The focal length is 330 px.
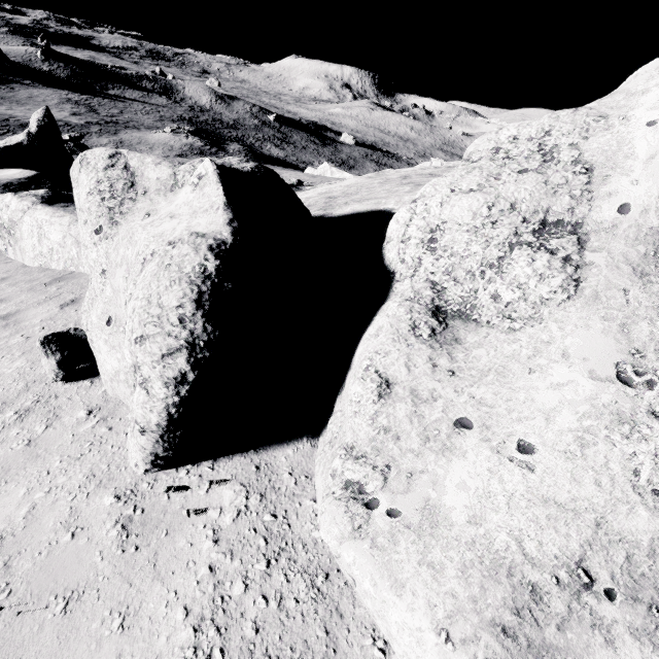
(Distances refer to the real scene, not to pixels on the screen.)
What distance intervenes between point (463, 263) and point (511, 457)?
54.5 inches

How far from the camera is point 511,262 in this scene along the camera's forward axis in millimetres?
2287

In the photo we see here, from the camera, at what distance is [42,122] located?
15.9 m

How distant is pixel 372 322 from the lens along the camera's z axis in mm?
2600

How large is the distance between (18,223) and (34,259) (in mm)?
1353

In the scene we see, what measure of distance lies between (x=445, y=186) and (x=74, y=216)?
11.3 m

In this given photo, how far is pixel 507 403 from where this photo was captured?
6.15 feet

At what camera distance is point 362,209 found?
4117 mm

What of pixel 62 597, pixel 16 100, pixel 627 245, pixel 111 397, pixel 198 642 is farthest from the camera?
pixel 16 100

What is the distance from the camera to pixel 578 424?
1.69m

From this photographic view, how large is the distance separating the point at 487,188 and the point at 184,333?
238cm

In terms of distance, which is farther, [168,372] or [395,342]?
[395,342]

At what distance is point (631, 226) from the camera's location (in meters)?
2.13

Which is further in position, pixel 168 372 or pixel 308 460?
pixel 308 460

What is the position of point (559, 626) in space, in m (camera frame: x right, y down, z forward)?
(0.88, 1.14, 1.27)

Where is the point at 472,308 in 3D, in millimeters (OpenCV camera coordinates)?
(1020, -151, 2357)

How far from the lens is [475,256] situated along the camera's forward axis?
2.40 meters

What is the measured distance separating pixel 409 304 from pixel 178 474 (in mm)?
2170

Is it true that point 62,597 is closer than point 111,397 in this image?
Yes

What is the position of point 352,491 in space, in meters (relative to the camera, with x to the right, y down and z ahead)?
(0.13, 0.88, 1.78)

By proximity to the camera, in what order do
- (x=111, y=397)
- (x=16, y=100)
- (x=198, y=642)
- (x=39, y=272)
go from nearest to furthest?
(x=198, y=642) < (x=111, y=397) < (x=39, y=272) < (x=16, y=100)

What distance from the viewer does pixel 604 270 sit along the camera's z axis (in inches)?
82.7

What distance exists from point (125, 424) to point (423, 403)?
278cm
